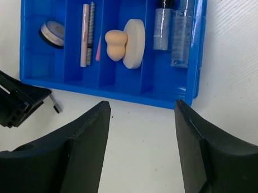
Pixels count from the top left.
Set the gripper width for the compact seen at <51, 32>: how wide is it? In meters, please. 0.047 meters
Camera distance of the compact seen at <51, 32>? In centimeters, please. 43.2 centimeters
